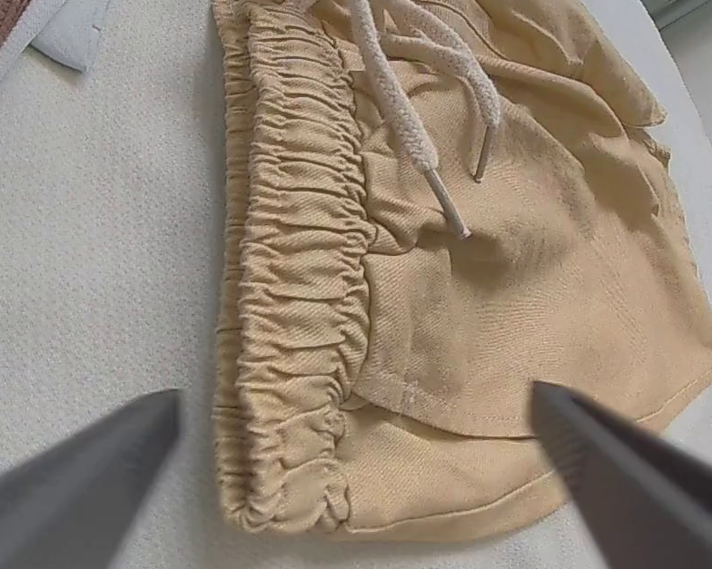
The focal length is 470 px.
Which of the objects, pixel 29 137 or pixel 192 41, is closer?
pixel 29 137

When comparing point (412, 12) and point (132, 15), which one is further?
point (412, 12)

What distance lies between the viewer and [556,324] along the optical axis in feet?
0.68

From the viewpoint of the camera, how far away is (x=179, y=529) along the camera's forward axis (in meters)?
0.09

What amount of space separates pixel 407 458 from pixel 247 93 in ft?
0.35

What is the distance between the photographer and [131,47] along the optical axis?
4.26 inches

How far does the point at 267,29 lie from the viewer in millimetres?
113

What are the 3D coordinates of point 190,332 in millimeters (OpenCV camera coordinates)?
(-37, 12, 106)

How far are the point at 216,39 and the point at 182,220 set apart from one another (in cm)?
6.3

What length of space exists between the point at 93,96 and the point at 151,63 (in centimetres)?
2.1

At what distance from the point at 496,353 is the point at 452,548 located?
0.07 meters

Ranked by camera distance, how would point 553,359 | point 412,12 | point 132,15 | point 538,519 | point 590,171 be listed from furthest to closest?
point 590,171 > point 553,359 > point 538,519 > point 412,12 > point 132,15

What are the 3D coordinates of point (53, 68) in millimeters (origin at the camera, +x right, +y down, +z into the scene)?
(-75, -49, 93)

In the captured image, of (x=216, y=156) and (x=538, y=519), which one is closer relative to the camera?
(x=216, y=156)

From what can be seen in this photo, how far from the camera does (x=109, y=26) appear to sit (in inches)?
4.10

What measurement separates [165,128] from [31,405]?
73 millimetres

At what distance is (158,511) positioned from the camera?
93 mm

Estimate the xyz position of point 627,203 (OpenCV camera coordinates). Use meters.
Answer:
(0.192, -0.049, 0.302)

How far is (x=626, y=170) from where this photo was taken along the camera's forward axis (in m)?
0.29

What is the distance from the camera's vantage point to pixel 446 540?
13.8cm

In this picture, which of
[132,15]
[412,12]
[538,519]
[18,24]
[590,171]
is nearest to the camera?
[18,24]

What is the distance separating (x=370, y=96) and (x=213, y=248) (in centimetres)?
5.9

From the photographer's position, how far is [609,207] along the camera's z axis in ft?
0.96
